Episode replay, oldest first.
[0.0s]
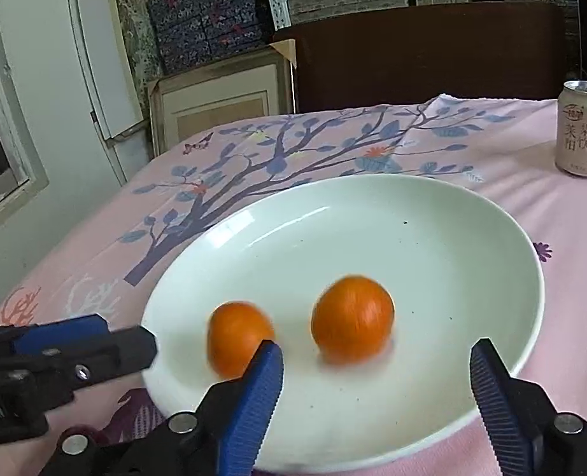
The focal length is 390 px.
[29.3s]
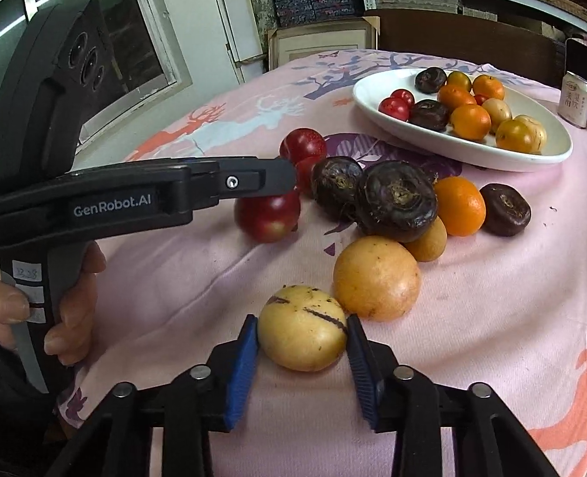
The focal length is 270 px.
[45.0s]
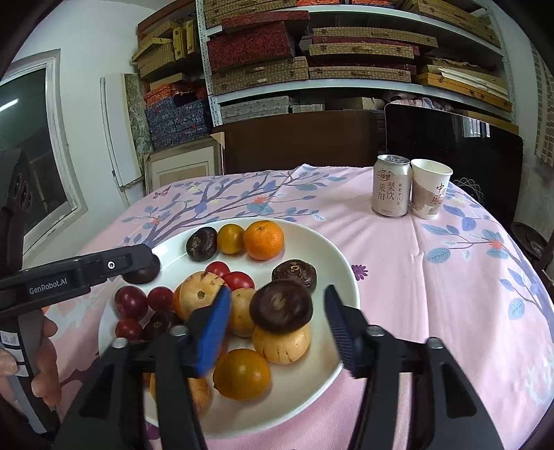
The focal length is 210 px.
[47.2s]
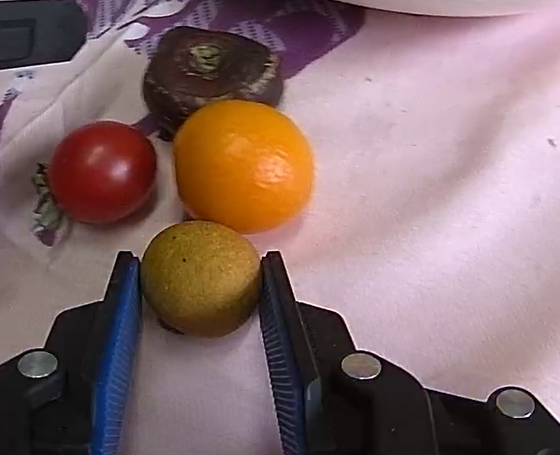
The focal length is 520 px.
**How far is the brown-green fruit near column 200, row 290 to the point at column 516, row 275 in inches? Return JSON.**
{"answer_in": 3.4}

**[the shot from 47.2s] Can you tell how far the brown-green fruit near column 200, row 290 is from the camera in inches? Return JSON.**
{"answer_in": 4.4}

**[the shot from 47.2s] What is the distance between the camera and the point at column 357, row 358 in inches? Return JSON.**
{"answer_in": 3.5}

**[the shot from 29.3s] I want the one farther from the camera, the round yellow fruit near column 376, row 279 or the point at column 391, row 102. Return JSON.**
{"answer": "point at column 391, row 102"}

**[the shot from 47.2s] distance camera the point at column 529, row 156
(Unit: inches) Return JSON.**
{"answer_in": 6.0}

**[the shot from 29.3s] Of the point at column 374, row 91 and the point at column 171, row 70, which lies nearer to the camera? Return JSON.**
{"answer": "point at column 374, row 91"}

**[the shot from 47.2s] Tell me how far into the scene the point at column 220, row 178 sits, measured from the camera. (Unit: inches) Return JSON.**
{"answer_in": 4.8}

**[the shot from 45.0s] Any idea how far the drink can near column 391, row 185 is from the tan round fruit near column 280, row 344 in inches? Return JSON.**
{"answer_in": 10.5}

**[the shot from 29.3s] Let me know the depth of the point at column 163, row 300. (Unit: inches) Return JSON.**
{"answer_in": 6.3}

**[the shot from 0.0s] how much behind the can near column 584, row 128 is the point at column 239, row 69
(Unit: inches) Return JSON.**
{"answer_in": 37.9}

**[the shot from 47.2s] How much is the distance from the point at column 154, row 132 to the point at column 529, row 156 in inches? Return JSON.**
{"answer_in": 4.8}

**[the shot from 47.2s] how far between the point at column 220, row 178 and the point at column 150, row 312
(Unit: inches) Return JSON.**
{"answer_in": 1.6}

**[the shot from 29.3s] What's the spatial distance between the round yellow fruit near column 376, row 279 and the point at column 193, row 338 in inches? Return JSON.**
{"answer_in": 4.1}

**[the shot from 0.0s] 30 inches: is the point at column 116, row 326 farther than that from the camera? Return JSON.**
{"answer": false}

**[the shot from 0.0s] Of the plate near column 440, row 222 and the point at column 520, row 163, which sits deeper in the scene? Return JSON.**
{"answer": "point at column 520, row 163"}

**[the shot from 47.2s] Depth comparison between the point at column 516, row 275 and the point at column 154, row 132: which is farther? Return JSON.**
{"answer": "point at column 154, row 132"}

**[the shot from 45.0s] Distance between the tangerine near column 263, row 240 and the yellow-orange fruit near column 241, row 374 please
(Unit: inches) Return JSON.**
{"answer_in": 5.7}

